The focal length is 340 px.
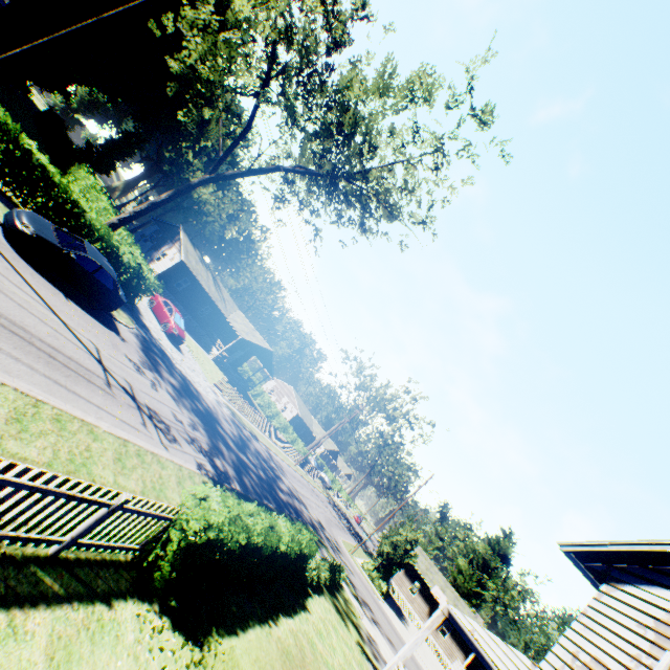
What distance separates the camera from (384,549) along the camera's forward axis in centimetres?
3422

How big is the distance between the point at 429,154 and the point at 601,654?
19098 millimetres

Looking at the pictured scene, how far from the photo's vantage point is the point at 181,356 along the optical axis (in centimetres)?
2528

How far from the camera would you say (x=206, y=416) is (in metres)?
19.8

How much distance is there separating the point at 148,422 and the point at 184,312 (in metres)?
31.8

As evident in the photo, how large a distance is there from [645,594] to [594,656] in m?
1.77

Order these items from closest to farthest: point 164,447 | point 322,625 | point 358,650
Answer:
point 164,447 → point 322,625 → point 358,650

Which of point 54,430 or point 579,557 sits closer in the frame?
point 54,430

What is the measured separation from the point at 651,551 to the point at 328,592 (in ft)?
50.0

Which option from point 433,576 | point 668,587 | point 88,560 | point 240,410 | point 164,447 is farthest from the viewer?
point 433,576

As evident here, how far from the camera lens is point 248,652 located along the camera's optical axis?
7.99 meters

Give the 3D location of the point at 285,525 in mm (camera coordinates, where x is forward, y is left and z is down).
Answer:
(11344, 1684, 6434)

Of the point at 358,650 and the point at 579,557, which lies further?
the point at 358,650

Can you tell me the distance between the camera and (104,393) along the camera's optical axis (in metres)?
10.3

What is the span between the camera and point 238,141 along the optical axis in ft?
65.4

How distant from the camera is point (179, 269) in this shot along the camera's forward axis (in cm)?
3712

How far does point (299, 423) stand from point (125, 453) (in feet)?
201

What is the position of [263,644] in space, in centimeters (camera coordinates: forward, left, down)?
(879, 188, 812)

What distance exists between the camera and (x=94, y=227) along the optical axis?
655 inches

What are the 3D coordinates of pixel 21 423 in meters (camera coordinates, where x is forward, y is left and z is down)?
(6.32, 5.91, 1.67)

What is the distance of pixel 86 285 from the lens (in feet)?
45.2

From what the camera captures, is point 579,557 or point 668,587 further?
point 579,557

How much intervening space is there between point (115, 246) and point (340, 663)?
21.3 m
